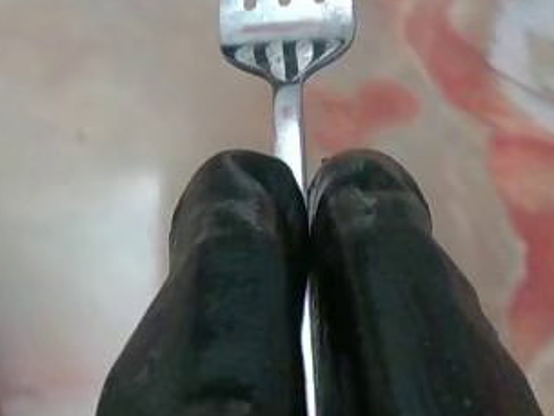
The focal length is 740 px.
How much distance separates the camera from the fork at x=289, y=24? Answer: 0.130 metres
distance from camera to the surface at x=28, y=415? Answer: 0.141 metres
distance from camera to the surface at x=356, y=264? Answer: 0.074 metres
Give me the depth of the surface at x=211, y=137. Answer: 0.194 metres
How far does the camera sit from the surface at x=68, y=137? Answer: 0.187 metres
What's the camera's distance to the surface at x=215, y=173? Answer: 0.094 metres
Distance from the fork at x=289, y=24 to the surface at x=28, y=415? Answer: 0.091 metres
How far into the scene is the surface at x=511, y=287, counting from the camera? Answer: 0.181 metres
